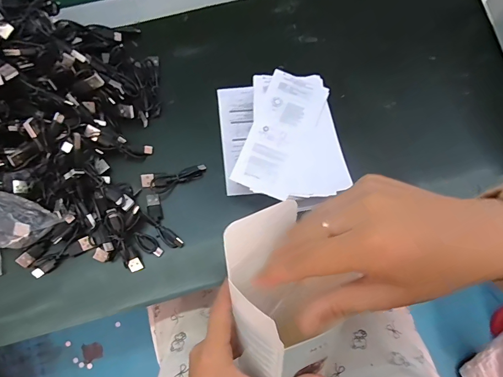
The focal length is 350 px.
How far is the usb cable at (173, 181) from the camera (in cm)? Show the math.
Opposite edges: (140, 181), (206, 170)
True size ≈ 6.8 cm
Size in the image = √((206 − 140)² + (181 − 170)²) = 67 px
Distance from the camera = focal length × true size / size in the image = 350 × 6.8 / 67 = 35.5 cm
